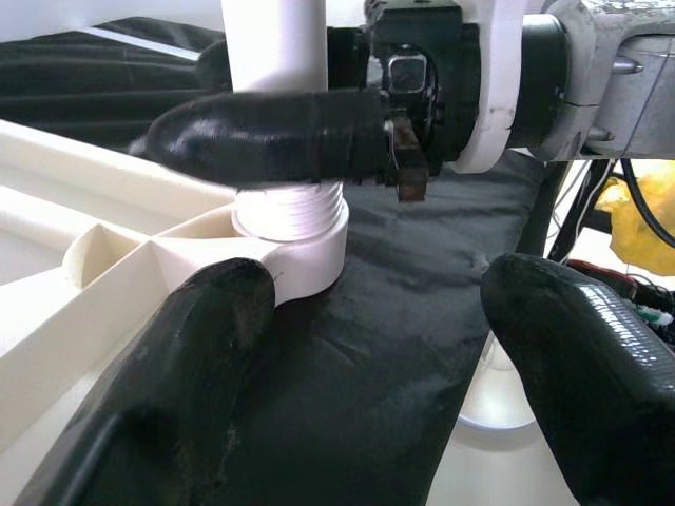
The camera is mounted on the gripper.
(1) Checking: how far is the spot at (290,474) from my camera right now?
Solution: approximately 15.2 cm
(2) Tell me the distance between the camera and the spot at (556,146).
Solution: approximately 14.7 cm
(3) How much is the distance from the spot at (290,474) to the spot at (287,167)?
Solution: approximately 10.8 cm
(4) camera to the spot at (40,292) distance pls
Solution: approximately 17.5 cm
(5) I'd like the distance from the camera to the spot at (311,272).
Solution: approximately 21.1 cm
